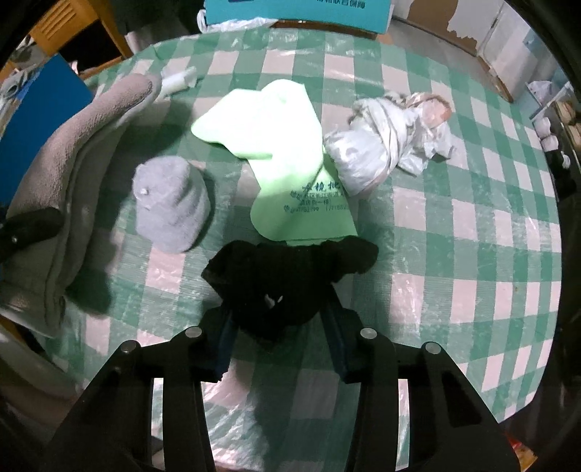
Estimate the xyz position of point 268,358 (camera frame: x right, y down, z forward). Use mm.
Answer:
(-8, 77, 124)

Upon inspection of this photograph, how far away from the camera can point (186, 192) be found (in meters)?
0.123

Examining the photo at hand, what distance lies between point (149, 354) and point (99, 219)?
150mm

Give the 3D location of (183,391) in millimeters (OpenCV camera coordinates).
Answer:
(-28, 45, 48)

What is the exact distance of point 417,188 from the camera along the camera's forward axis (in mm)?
151

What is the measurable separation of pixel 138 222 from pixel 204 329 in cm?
8.4

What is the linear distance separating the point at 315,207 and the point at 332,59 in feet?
0.520

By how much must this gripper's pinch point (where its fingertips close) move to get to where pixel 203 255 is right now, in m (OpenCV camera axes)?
(-0.054, -0.023, 0.017)

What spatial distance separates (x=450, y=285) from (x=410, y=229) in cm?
5.7

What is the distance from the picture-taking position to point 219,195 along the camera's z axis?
15.5 cm

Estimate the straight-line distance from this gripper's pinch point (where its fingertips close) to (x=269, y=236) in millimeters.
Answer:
39

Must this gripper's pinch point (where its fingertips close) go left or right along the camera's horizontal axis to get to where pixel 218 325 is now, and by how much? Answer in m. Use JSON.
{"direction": "left", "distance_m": 0.026}

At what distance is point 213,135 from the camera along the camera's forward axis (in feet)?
0.523

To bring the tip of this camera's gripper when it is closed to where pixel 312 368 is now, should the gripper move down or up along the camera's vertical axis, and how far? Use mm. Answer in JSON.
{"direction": "down", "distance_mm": 47}

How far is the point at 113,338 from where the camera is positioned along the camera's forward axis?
0.125 meters

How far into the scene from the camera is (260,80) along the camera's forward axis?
172 millimetres

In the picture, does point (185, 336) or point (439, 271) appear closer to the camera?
point (185, 336)

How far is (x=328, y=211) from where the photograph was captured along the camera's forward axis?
14.7 centimetres

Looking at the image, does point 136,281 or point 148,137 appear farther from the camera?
point 148,137

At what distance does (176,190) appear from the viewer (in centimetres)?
11.8

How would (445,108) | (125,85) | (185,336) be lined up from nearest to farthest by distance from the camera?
(185,336) → (125,85) → (445,108)

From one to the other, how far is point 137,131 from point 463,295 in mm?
319

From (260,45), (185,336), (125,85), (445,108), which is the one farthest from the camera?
(260,45)

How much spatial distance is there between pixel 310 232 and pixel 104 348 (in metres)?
0.188

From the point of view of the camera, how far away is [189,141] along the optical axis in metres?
0.163

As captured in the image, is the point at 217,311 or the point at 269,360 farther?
the point at 269,360

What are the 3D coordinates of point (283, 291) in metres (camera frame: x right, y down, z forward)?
(0.001, 0.023, 0.090)
